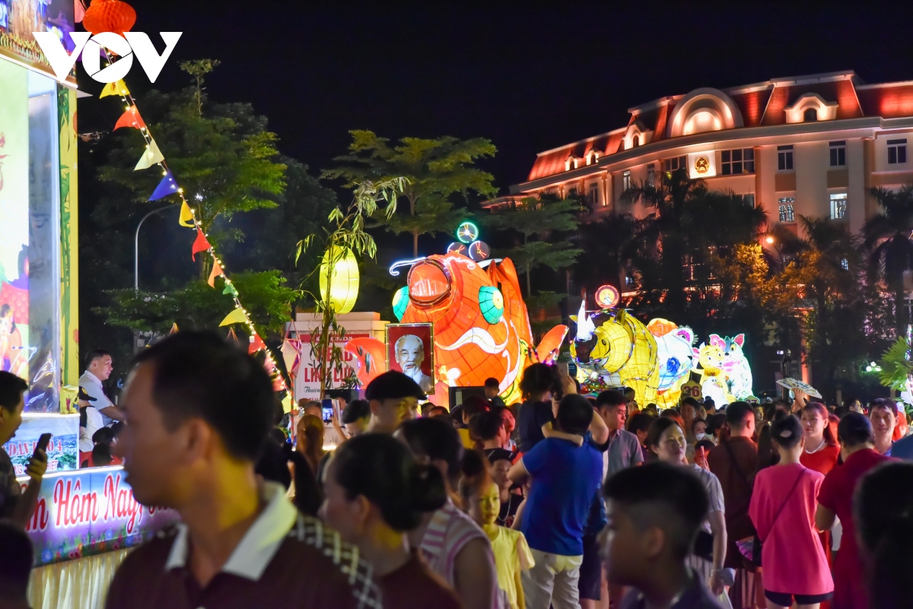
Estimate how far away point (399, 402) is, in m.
4.688
